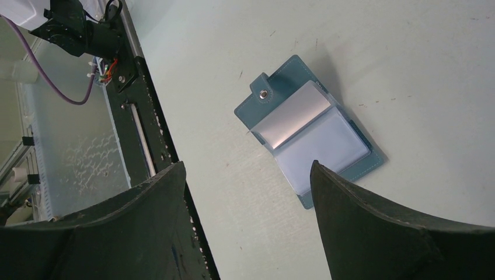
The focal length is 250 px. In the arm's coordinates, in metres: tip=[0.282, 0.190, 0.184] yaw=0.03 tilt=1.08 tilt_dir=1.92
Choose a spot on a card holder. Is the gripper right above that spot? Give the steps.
Card holder: at (293, 116)
Where the gripper would land: (323, 166)
Gap right in the image ≈ -0.027 m
Gap up in the image ≈ 0.060 m
Image right, in the arm's axes = (cos(yaw), sin(yaw)) = (cos(0.03), sin(0.03)) = (1.000, 0.030)
Image up, in the arm's axes = (-sin(yaw), cos(yaw)) = (-0.030, 1.000)
Move = gap right × image right + gap up × image up = -0.027 × (1.000, 0.030) + 0.060 × (-0.030, 1.000) = (-0.029, 0.059) m
Goal = tip + move = (0.282, 0.190) + (-0.029, 0.059) = (0.253, 0.249) m
Distance to move = √((-0.029)² + 0.059²) = 0.066 m
Lined up (within 0.02 m)? 0.066 ≥ 0.02, so no
